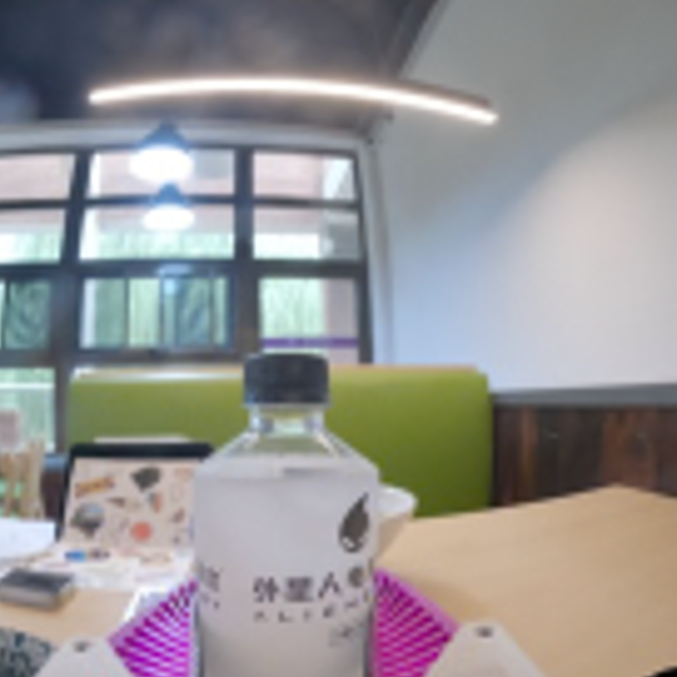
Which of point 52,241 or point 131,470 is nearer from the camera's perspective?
point 131,470

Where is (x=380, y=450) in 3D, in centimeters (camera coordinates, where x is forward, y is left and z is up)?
(127.3, -13.2, -33.1)

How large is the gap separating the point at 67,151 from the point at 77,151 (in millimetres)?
85

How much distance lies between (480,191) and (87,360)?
267.9cm

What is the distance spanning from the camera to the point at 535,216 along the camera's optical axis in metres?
1.52

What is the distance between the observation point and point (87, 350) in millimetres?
2697

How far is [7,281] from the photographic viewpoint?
2.49m

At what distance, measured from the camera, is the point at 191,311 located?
9.890 ft

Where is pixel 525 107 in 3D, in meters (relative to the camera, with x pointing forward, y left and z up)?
(1.452, -0.782, 0.963)

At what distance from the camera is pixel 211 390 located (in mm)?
1203

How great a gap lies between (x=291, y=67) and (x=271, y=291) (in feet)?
5.59

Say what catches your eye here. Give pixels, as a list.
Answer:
- pale counter (644,555)
- clear plastic water bottle (281,584)

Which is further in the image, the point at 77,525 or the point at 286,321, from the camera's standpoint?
the point at 286,321

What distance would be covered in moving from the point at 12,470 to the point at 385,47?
3162mm

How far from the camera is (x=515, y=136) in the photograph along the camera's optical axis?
5.134ft

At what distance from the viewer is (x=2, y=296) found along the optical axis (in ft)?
8.09

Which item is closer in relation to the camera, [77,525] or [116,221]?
[77,525]

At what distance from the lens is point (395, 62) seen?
2.44m
